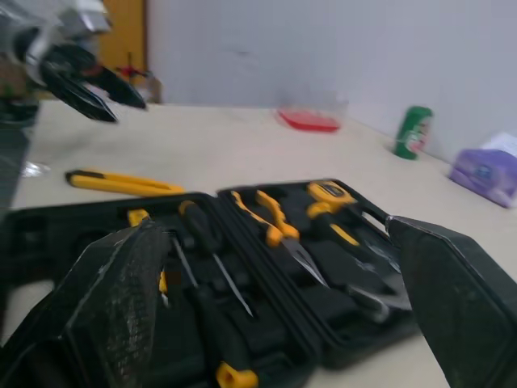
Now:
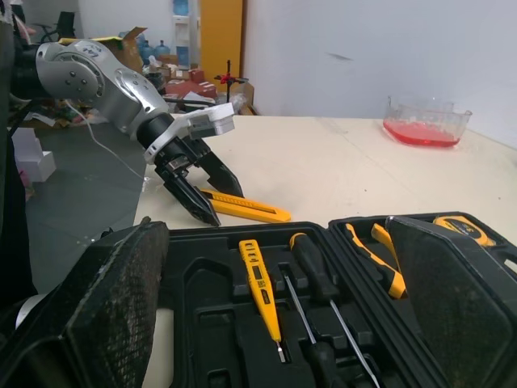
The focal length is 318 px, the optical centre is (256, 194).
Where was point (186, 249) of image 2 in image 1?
[71, 222]
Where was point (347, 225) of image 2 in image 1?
[232, 191]
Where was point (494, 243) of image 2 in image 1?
[356, 201]
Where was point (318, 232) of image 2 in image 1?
[206, 200]
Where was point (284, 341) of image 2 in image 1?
[170, 292]
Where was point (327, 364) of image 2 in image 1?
[206, 299]
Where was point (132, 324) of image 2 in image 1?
on the gripper
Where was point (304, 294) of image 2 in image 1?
[190, 251]
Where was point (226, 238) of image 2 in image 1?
[115, 210]
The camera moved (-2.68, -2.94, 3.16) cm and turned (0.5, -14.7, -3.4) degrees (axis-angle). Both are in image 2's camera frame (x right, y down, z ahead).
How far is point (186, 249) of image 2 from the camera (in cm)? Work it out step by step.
In image 1: (71, 222)
Lens distortion: small
Corrected for the turn = (71, 222) rotated by (-0.5, 14.7, 3.4) degrees = (167, 214)
Disparity in y = 214 - 249 = -35 px
Pixels from centre = 214 - 194 = 20 px
Depth = (focal length * move down - pixels from centre * move ahead) / disparity = (318 * (-2.94) - 20 * 3.16) / (-35) = (-934.92 - 63.2) / (-35) = -998.12 / (-35) = 28.5 cm
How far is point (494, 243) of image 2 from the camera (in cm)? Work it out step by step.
In image 1: (356, 201)
Lens distortion: too large to triangulate
Estimated depth: about 33.5 cm
